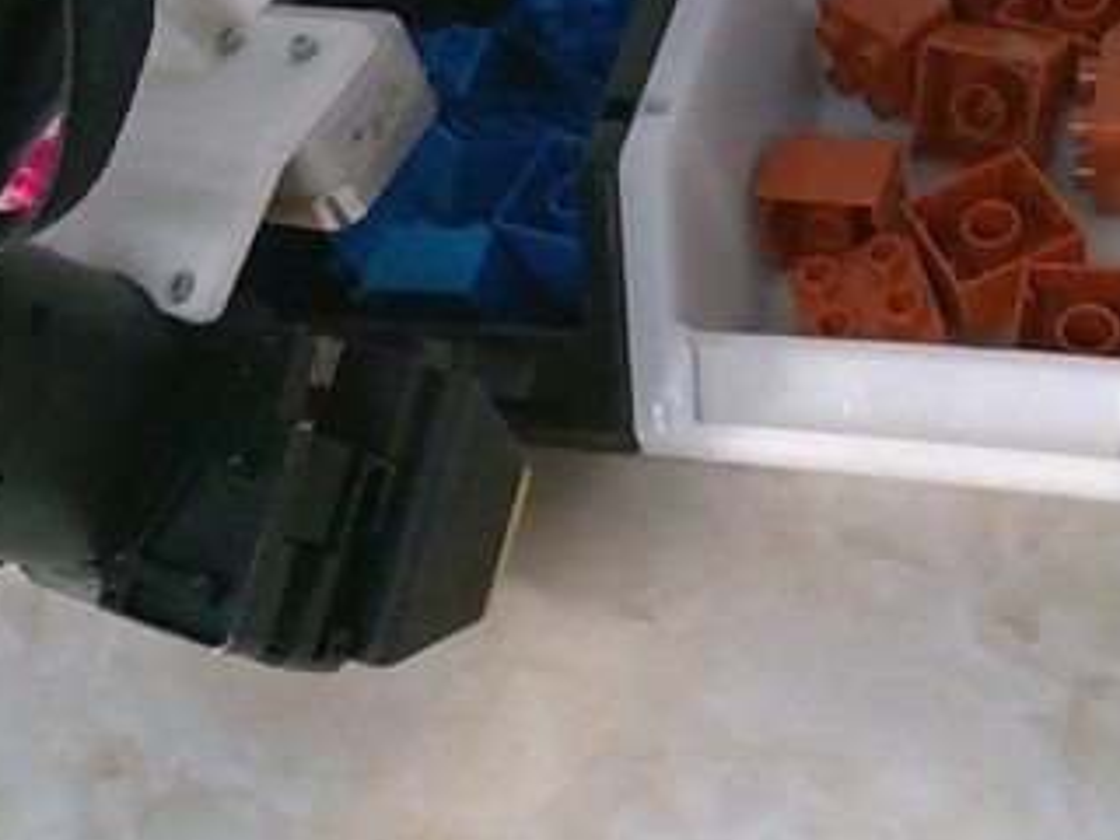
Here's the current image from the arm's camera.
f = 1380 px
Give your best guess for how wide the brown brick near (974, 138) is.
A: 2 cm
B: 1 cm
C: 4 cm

C: 4 cm

